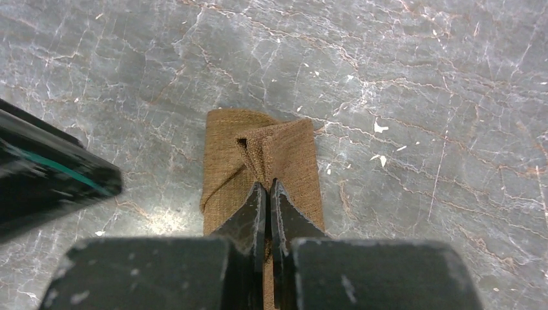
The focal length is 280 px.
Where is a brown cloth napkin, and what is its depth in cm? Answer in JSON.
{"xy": [259, 148], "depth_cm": 13.8}
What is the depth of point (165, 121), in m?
0.218
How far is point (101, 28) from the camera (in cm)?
22.7
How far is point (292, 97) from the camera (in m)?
0.219
